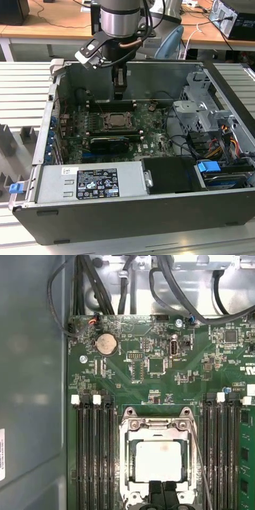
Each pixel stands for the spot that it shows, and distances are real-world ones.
The direct distance between the point at (115, 456) and the point at (127, 457) works out to 12 millimeters.
In this image, the depth of the cpu cover at (156, 424) is roughly 239 millimeters.
The point at (17, 378) lies at roughly 170 millimeters from the camera.
The point at (17, 378) and the cpu cover at (156, 424) are 128 millimeters apart.
The point at (155, 363) sits 249 millimeters from the camera.
The picture puts the point at (222, 350) at a depth of 243 millimeters.
